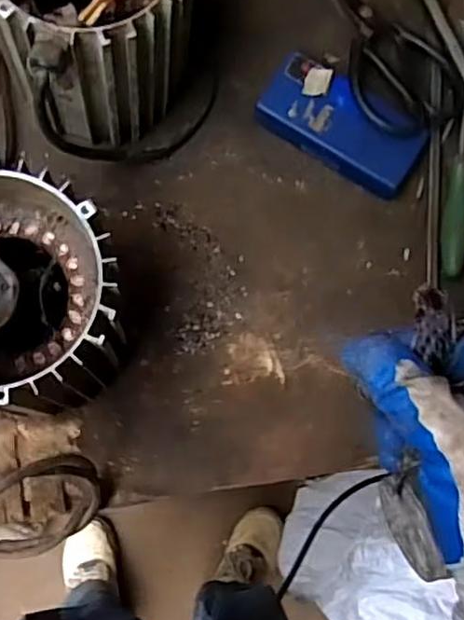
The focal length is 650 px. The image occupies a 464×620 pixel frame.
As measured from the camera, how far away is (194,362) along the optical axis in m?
0.530

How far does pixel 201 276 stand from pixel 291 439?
0.151 meters

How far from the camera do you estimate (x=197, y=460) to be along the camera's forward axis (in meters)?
0.515

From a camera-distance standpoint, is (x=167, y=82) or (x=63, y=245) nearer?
(x=63, y=245)

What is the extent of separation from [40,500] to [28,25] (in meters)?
0.330

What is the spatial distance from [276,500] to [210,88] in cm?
87.1

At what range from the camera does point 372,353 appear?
0.293 meters

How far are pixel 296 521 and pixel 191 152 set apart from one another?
0.615 meters

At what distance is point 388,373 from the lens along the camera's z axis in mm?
287

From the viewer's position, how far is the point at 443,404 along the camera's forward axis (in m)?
0.280

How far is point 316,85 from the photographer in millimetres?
535

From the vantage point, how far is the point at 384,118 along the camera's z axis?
541mm

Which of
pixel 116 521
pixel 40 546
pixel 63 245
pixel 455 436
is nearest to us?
pixel 455 436

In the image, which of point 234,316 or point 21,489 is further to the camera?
point 234,316

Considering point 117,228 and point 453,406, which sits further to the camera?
point 117,228

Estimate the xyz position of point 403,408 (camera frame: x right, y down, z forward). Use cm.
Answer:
(7.4, 4.3, 28.6)

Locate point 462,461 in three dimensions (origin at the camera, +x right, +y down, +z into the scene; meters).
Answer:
(0.093, 0.061, 0.268)

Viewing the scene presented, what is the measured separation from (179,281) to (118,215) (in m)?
0.073

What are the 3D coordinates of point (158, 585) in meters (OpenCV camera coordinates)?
(-0.137, 0.521, 1.186)

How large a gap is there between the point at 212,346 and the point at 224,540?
2.576 ft

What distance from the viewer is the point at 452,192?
55.3 cm

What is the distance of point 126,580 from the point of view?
1.191m

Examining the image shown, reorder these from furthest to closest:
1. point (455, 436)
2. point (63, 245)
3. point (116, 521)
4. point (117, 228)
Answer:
point (116, 521), point (117, 228), point (63, 245), point (455, 436)
